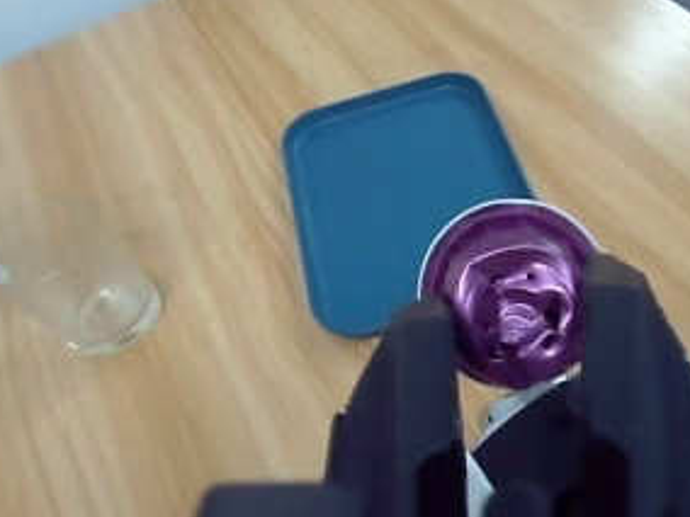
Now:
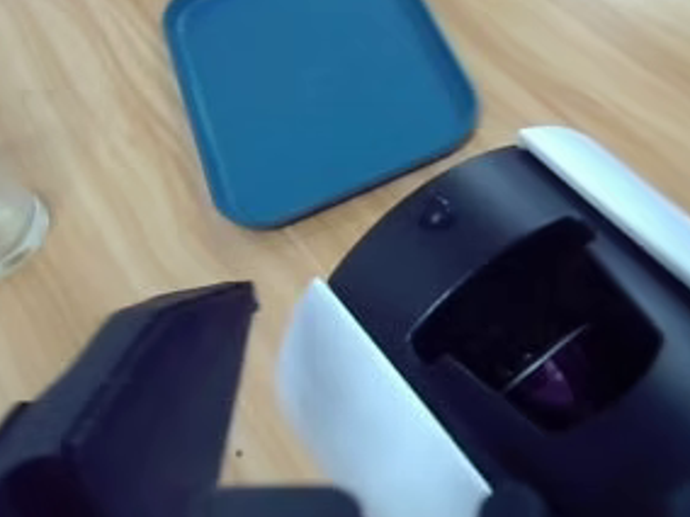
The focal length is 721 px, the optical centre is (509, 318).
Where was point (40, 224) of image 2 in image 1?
[153, 310]
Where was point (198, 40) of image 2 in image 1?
[311, 161]
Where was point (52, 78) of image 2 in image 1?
[176, 178]
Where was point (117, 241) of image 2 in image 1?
[219, 333]
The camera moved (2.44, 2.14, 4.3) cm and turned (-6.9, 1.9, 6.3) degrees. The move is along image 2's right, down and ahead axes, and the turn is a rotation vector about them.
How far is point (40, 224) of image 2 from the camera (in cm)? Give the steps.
In image 1: (153, 310)
Lens distortion: small
Corrected for the turn = (153, 310) rotated by (6.9, -1.9, -6.3) degrees = (117, 263)
Parallax in x = 117 - 40 = 77 px
Pixels from centre = 117 - 509 = -392 px
Depth = (focal length * move right - pixels from centre * move ahead) / parallax = (721 * 2.44 - (-392) * 4.3) / 77 = (1759.24 - (-1685.6)) / 77 = 3444.84 / 77 = 44.7 cm
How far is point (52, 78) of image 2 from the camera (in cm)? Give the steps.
In image 1: (176, 178)
Lens distortion: small
Corrected for the turn = (176, 178) rotated by (6.9, -1.9, -6.3) degrees = (118, 123)
Parallax in x = 118 - 52 = 66 px
Pixels from centre = 118 - 509 = -391 px
Depth = (focal length * move right - pixels from centre * move ahead) / parallax = (721 * 2.44 - (-391) * 4.3) / 66 = (1759.24 - (-1681.3)) / 66 = 3440.54 / 66 = 52.1 cm
